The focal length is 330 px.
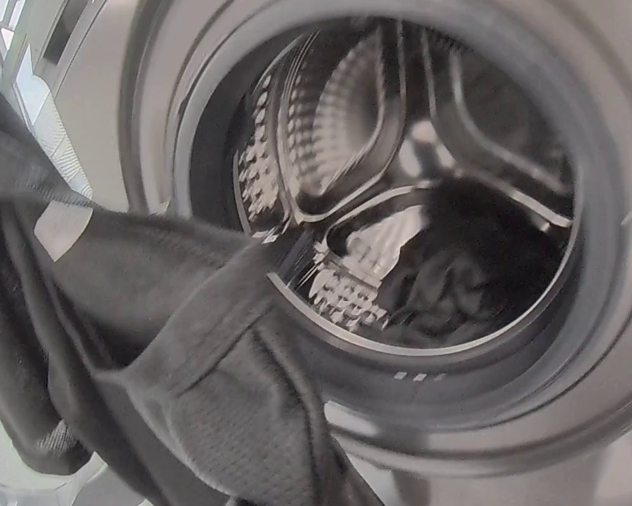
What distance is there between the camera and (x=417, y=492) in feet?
0.985

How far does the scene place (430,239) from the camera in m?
0.384

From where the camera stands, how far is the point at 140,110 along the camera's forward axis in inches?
9.63

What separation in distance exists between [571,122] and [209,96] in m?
0.208

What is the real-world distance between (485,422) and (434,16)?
26.6cm

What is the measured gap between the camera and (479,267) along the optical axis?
1.019ft

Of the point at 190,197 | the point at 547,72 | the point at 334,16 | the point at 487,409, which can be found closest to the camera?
the point at 547,72

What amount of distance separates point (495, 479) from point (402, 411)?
0.110 meters

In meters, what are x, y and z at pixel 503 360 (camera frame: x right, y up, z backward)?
(0.153, -0.086, -0.240)

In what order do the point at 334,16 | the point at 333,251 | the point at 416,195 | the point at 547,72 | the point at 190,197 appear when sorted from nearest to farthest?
the point at 547,72 < the point at 334,16 < the point at 190,197 < the point at 416,195 < the point at 333,251

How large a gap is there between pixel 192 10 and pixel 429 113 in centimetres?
31.5

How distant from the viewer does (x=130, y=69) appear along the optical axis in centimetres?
22.3

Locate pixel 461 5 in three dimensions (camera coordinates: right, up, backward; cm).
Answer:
(6.6, 11.0, -12.0)

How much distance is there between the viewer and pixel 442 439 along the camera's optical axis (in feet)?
0.832

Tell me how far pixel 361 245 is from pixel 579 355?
41.3 cm

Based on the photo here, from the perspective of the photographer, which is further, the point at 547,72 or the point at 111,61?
the point at 111,61

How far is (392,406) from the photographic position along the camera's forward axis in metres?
0.269

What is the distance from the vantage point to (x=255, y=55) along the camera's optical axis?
0.185m

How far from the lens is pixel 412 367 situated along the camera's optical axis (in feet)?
1.002

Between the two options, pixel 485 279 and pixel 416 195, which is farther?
pixel 416 195

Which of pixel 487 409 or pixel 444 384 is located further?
pixel 444 384

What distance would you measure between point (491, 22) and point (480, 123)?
29.6 centimetres

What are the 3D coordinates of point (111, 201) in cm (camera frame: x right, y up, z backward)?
(-23.0, 5.9, -32.9)
